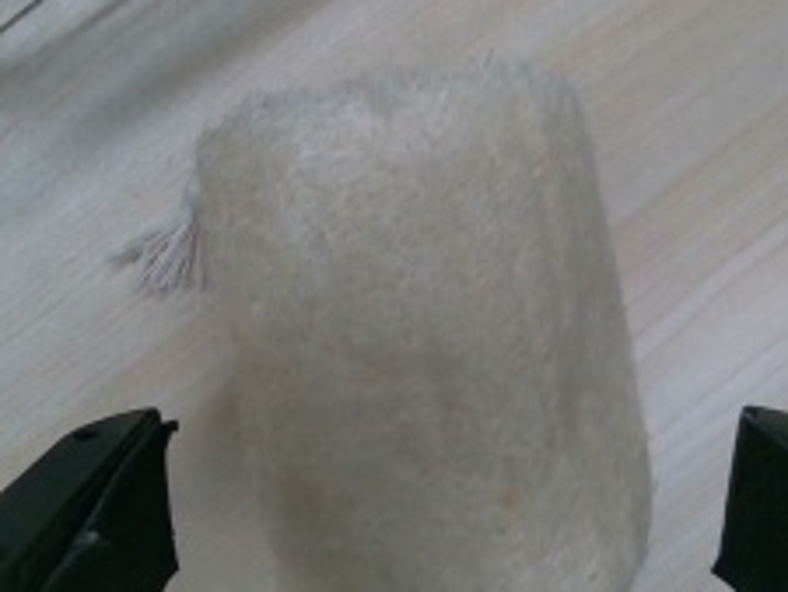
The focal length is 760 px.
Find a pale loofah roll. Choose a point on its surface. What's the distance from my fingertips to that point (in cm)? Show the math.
Where the fingertips would meet: pixel (440, 453), depth ≈ 11.4 cm
Pale loofah roll: pixel (408, 250), depth ≈ 9.4 cm
Ahead = object depth - fingertip depth = 9.4 - 11.4 = -2.0 cm
Right of the fingertips ≈ -0.6 cm
Down from the fingertips ≈ -2.6 cm
Total distance = √(ahead² + right² + down²) = √((-2.0)² + (-0.6)² + (-2.6)²) = 3.3 cm
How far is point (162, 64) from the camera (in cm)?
13.7
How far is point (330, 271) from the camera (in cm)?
9.5
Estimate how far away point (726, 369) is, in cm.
17.2
